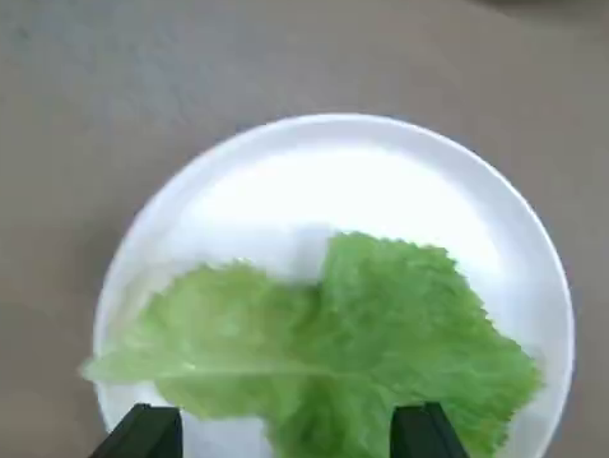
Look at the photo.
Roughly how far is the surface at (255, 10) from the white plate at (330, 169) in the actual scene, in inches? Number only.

3

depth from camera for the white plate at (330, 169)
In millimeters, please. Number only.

193

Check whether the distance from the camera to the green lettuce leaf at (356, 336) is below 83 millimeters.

Nope

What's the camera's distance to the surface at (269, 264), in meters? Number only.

0.20

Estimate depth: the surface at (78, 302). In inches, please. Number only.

8

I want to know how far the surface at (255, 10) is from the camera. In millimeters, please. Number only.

194

